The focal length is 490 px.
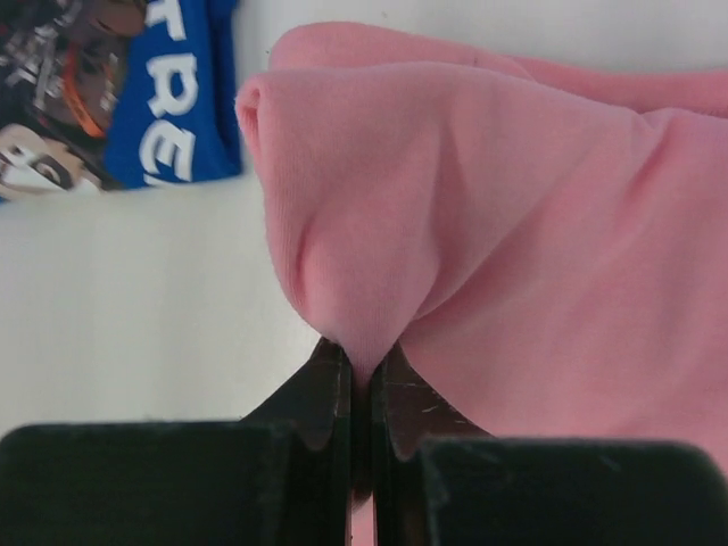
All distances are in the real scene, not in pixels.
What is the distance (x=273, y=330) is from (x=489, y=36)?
0.166 meters

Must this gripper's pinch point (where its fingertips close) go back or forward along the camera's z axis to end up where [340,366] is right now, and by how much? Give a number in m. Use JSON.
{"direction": "back", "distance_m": 0.044}

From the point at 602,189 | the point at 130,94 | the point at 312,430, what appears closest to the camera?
the point at 312,430

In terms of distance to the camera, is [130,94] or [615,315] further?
[130,94]

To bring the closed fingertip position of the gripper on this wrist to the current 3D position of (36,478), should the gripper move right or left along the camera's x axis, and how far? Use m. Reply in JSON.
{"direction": "left", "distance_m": 0.021}

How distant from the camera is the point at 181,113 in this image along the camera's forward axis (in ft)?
0.760

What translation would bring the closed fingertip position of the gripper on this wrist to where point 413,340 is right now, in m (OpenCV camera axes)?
(0.016, 0.002, 0.005)

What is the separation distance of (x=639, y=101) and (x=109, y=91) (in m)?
0.235

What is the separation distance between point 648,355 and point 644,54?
0.108 meters

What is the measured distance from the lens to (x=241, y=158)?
0.247 meters

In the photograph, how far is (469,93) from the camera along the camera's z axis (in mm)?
133

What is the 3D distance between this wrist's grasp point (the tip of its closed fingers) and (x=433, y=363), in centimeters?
2.7

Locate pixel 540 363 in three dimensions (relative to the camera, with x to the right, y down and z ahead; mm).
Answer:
(61, 31, 170)

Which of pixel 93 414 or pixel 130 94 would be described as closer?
pixel 130 94

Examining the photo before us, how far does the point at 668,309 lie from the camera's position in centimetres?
16.4

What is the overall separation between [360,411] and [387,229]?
0.149 ft

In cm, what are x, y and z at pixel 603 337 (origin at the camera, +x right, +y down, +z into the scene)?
(8.2, 2.2, 16.8)

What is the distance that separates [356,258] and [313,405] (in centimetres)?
3.8

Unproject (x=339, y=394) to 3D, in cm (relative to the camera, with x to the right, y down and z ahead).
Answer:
(-0.5, 2.2, 9.0)

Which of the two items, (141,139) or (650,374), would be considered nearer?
(650,374)

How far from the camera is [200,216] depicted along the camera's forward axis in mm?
263

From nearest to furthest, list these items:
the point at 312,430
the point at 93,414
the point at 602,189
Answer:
the point at 312,430 < the point at 602,189 < the point at 93,414

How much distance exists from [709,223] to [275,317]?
18.5 centimetres

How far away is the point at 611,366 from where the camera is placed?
0.556 ft

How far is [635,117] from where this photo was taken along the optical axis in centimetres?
16.0

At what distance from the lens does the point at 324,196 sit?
111mm

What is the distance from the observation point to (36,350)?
1.070ft
